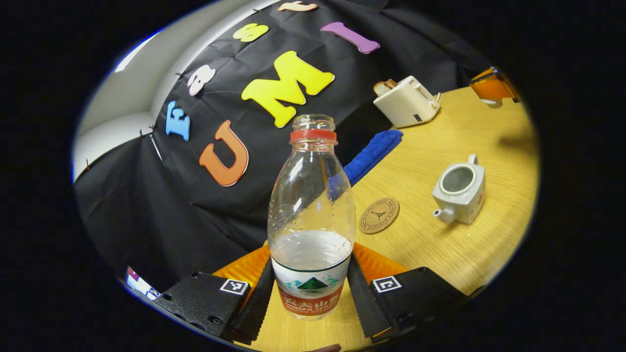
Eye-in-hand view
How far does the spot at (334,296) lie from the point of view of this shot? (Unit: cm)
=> 8.9 centimeters
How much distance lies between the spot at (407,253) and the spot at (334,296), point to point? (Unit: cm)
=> 12.8 centimeters
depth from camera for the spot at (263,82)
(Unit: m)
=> 0.508 meters
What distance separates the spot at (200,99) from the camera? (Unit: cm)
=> 56.9 centimeters
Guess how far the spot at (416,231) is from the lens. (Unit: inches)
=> 6.8 inches
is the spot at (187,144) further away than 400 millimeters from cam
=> yes
